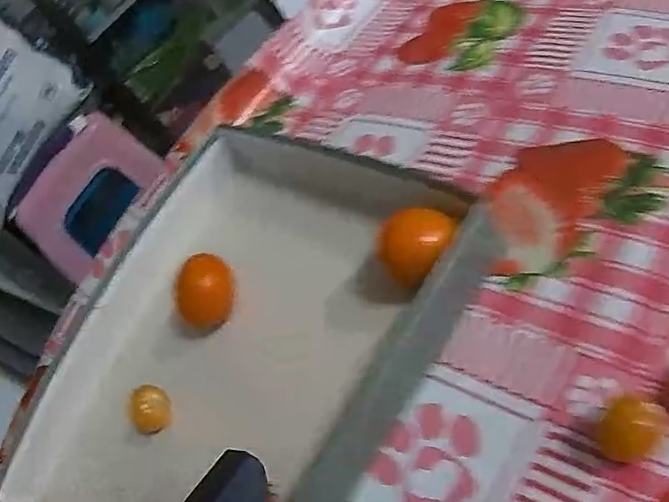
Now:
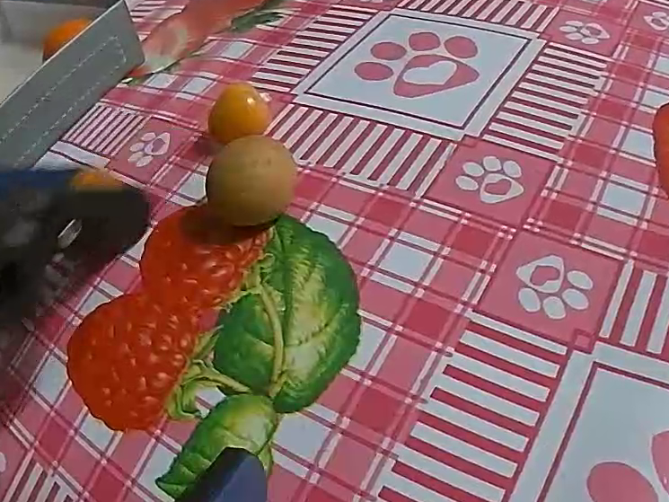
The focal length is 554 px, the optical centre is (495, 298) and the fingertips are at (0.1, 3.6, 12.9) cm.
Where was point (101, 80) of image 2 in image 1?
[473, 287]
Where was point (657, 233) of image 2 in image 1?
out of view
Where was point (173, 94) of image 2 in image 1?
[589, 319]
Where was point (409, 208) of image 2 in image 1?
out of view
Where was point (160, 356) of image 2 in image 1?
out of view
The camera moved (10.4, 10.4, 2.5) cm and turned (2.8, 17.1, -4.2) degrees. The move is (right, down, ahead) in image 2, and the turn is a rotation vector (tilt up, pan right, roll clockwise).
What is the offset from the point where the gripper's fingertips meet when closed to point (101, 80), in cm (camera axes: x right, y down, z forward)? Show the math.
Match in image 1: (473, 287)
Lens distortion: too large to triangulate
Depth by eye ≈ 19.2 cm
Right of the camera ≈ -18.1 cm
Down from the camera ≈ -10.1 cm
From the fingertips = (right, down, depth) - fingertips = (-18.1, -10.1, 19.2) - (0.1, 3.6, 12.9) = (-18.2, -13.7, 6.3) cm
Between the fingers? no
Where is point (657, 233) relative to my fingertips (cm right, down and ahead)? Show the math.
Match in image 1: out of view, so can't triangulate
Depth by eye ≈ 14.9 cm
Right of the camera ≈ 4.5 cm
Down from the camera ≈ -1.8 cm
From the fingertips = (right, down, depth) - fingertips = (4.5, -1.8, 14.9) - (0.1, 3.6, 12.9) = (4.4, -5.4, 2.0) cm
Between the fingers? no
